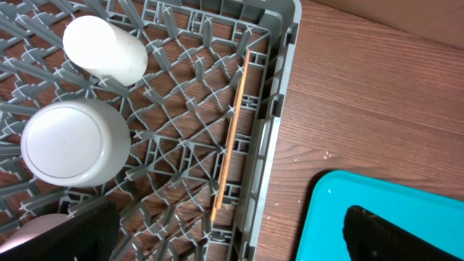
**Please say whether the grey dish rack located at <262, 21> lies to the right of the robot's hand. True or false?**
true

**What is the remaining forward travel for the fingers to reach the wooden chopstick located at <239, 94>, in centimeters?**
25.1 centimeters ahead.

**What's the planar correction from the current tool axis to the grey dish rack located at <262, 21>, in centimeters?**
It's 4.5 centimeters right and 6.4 centimeters up in the gripper's frame.

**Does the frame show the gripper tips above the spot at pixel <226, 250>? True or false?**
True.

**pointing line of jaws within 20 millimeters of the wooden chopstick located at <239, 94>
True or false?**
false

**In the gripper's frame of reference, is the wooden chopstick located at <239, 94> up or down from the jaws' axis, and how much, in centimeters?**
It's 2.8 centimeters down.

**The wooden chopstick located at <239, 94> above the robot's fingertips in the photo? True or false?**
True.

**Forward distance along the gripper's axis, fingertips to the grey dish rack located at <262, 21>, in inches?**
Still 13.0 inches.

